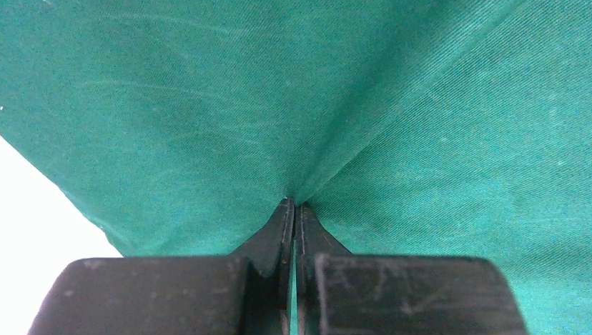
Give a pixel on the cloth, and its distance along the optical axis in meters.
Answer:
(211,103), 0.120 meters

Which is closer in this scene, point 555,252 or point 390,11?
point 390,11

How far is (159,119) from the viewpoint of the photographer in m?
0.128

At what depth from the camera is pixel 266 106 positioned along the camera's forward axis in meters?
0.117

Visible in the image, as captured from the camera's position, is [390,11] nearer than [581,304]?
Yes

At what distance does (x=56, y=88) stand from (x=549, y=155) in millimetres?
189

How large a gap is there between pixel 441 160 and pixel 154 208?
0.137 m

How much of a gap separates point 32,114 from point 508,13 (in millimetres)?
182

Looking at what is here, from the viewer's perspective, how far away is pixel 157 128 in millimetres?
131

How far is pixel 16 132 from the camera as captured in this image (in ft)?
0.466

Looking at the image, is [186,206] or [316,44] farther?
[186,206]

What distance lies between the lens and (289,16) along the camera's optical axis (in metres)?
0.097

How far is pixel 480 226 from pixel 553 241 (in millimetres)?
28

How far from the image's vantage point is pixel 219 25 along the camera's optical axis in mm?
102

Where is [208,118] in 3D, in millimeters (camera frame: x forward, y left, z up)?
(124, 35, 19)

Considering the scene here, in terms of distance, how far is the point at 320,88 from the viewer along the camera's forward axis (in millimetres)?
110

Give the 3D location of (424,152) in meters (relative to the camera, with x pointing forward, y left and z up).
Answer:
(0.111, -0.046, 0.005)

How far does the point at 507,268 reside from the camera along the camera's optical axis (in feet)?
0.444
